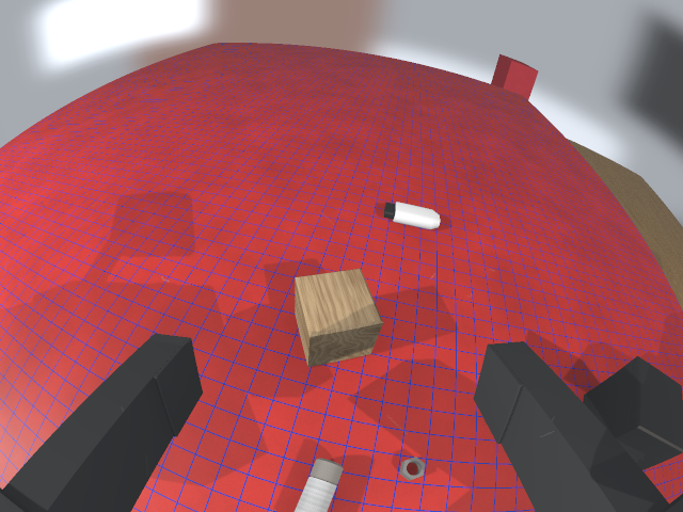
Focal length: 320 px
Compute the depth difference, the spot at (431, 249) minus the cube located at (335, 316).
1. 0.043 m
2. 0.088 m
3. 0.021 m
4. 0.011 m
2. 0.088 m
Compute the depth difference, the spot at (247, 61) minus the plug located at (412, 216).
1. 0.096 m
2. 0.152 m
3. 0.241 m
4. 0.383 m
4. 0.383 m
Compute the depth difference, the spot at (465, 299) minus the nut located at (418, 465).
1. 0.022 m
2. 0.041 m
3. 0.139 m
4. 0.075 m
4. 0.075 m
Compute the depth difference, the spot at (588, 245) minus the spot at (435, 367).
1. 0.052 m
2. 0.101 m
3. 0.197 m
2. 0.101 m
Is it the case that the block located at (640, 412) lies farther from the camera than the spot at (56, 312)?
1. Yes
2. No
2. No
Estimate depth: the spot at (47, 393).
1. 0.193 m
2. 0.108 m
2. 0.108 m
